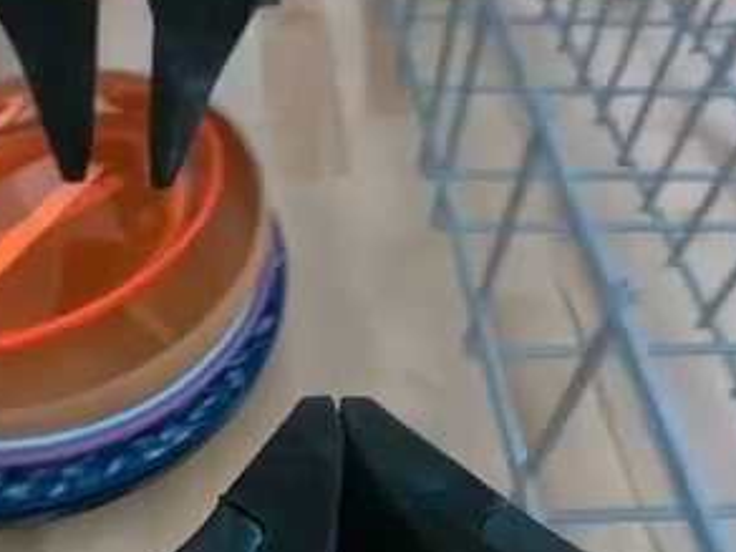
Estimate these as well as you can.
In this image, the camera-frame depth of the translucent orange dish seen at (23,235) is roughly 312 mm.
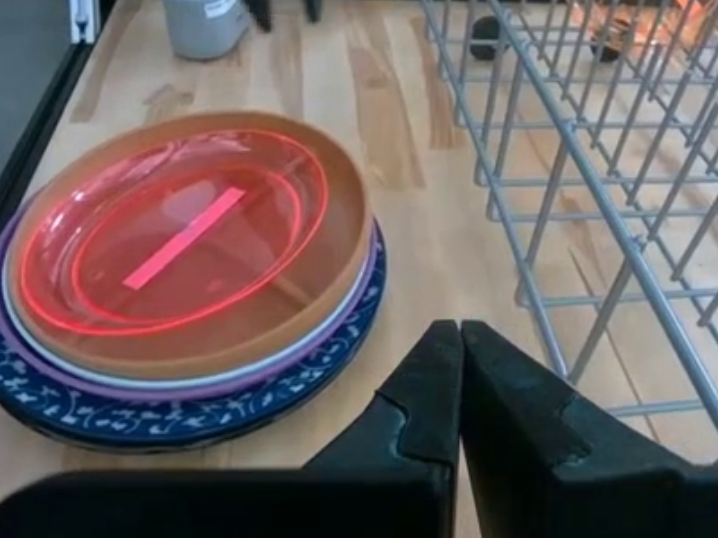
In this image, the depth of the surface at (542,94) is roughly 241 mm.
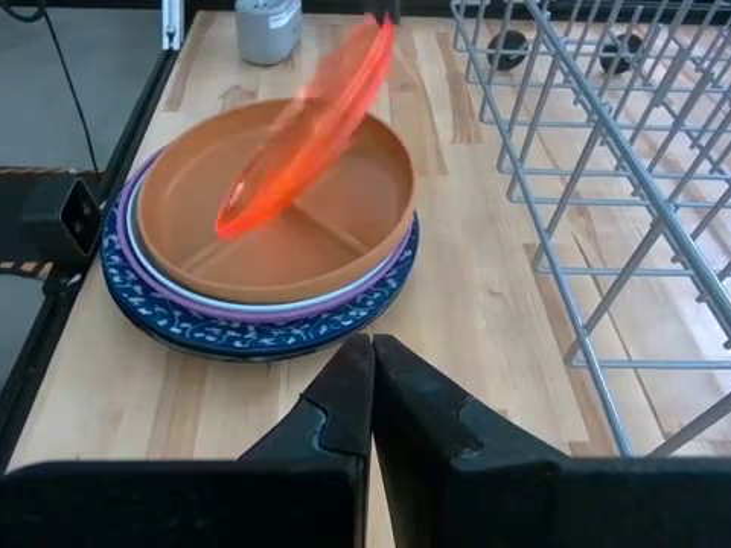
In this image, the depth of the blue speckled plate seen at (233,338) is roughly 274 mm.
